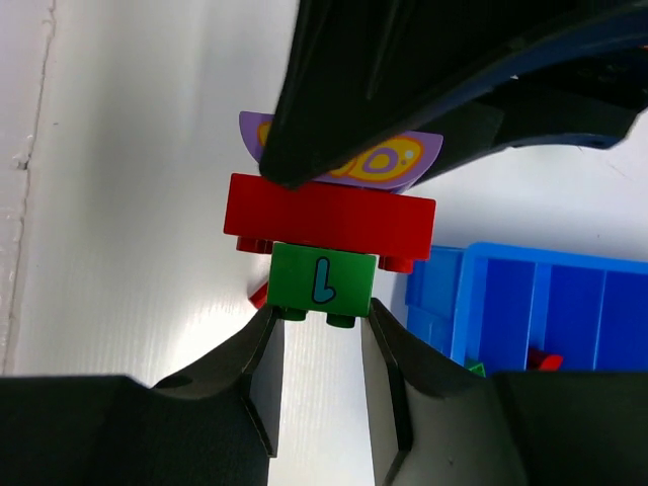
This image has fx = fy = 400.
How far off is pixel [359, 272] from whoever took this picture? Give it in cm.
12.0cm
Is the red brick at [329, 218] in excess of 16cm from the lens? Yes or no?
no
Estimate the distance from the camera to the green brick at [322, 287]. Give it in cm.
12.0cm
What's farther from the viewpoint: pixel [142, 117] or pixel [475, 342]?
pixel [475, 342]
The red brick at [329, 218] from the green brick at [322, 287], distance? Give it in cm.
2.1cm
In three-dimensional space, how far apart are pixel [475, 342] and pixel [142, 117]? Give it in cm.
34.0cm
camera to pixel [152, 103] distance pls
Give it in cm.
28.2cm
camera to pixel [130, 311] distance pls
Give it in cm.
28.2cm
